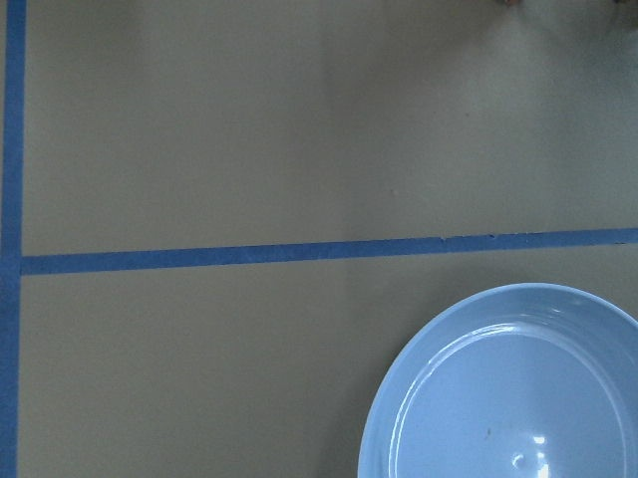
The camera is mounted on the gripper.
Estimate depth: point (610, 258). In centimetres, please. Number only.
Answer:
29.4
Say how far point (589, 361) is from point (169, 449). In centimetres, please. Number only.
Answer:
24.2
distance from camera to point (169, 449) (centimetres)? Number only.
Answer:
23.9
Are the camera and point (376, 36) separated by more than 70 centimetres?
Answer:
no
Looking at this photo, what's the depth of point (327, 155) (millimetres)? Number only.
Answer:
272
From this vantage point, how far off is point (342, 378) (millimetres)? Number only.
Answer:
258
